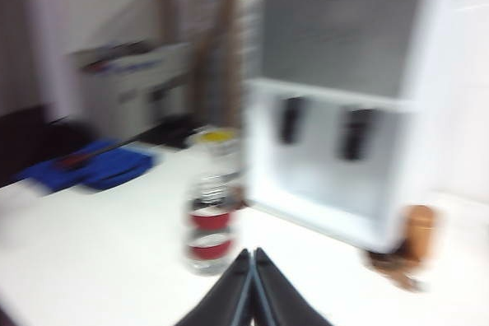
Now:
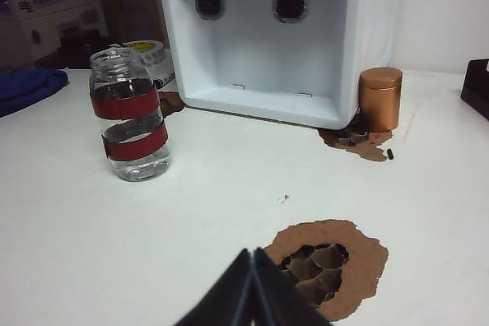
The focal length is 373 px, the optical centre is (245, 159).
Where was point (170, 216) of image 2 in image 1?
hidden
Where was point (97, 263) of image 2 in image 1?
out of view
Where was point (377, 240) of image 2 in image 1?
out of view
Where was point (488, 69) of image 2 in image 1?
out of view
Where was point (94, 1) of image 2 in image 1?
[176, 66]
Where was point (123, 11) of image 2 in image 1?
[198, 76]
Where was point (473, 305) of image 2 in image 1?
out of view
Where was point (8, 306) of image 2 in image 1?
out of view
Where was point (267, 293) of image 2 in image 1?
on the gripper
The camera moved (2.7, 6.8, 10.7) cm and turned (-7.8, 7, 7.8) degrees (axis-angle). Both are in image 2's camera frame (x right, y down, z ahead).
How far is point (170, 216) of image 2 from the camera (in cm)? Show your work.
Same point in image 1: hidden, so can't triangulate
Depth by eye ≈ 35.1 cm
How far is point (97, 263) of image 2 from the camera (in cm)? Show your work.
Same point in image 1: out of view, so can't triangulate
Depth by eye ≈ 31.0 cm
